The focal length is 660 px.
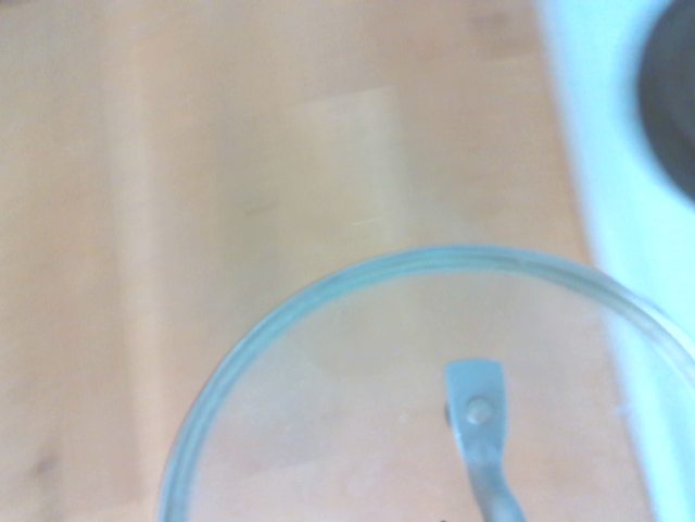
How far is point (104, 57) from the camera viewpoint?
1.334 ft

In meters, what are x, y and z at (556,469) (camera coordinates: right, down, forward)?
(0.103, 0.107, 0.331)

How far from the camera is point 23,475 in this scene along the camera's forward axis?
35.6 centimetres

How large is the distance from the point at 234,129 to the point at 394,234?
11.5cm

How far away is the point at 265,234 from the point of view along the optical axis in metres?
0.375

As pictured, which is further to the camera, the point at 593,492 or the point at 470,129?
the point at 470,129

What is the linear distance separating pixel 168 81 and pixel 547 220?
0.238 m

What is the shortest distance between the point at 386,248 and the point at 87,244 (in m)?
0.171

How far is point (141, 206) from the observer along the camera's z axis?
0.384 metres

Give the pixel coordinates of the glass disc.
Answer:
(434, 402)

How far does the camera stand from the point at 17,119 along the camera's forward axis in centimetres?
40.0

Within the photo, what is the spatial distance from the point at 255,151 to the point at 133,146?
73 millimetres

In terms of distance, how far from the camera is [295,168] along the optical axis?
0.383 m

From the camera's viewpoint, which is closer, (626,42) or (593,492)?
(593,492)

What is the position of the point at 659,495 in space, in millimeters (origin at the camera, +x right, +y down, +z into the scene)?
(156, 121, 333)

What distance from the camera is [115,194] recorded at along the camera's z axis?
38.6cm

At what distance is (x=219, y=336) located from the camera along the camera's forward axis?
1.197 feet
